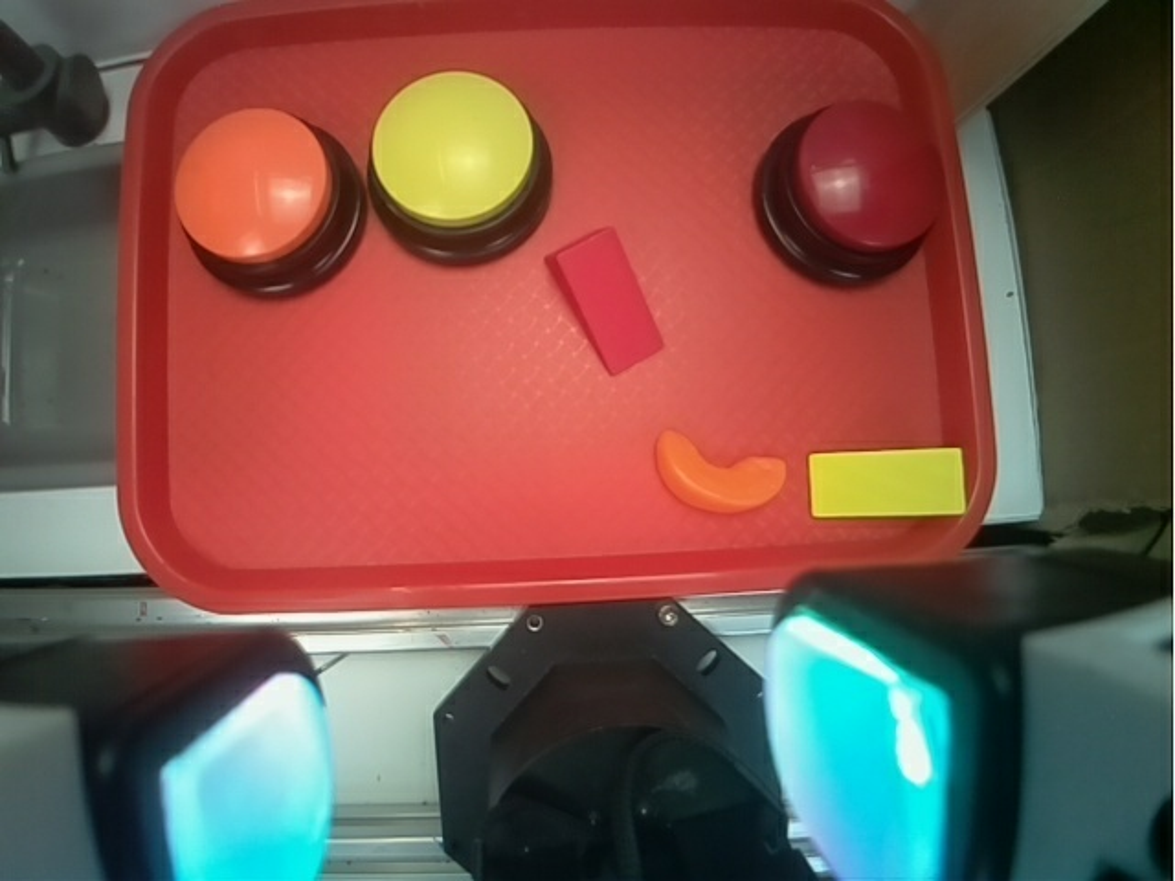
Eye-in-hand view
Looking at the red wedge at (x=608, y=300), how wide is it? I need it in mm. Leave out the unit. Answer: 33
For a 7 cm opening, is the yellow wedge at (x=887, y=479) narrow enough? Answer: Yes
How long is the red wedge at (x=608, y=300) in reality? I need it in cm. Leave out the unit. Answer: 6.2
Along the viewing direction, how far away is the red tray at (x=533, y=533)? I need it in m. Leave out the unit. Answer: 0.286
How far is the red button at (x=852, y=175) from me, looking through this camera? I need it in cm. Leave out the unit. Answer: 26.1
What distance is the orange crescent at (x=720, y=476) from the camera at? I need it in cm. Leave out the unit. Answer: 28.1
